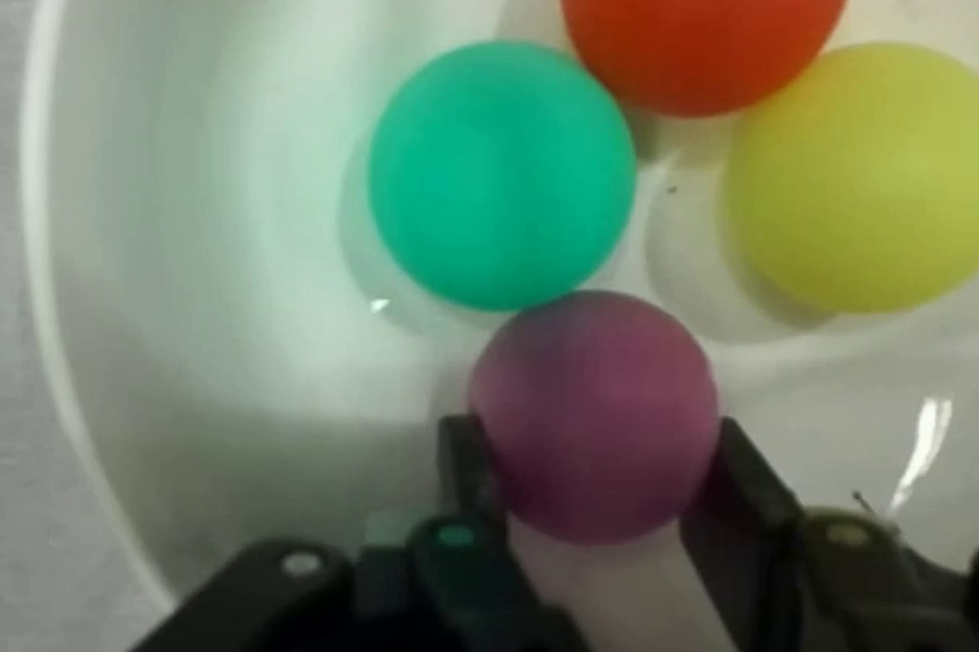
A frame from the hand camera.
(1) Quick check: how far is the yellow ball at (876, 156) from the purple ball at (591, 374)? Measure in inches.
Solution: Around 1.9 inches.
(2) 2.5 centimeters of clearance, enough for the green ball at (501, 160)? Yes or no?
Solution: No.
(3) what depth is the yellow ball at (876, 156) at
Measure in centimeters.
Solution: 14.8 centimeters or so.
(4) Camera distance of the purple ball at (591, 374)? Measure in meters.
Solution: I'd say 0.151 meters.
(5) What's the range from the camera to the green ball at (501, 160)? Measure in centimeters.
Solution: Roughly 15.2 centimeters from the viewpoint.
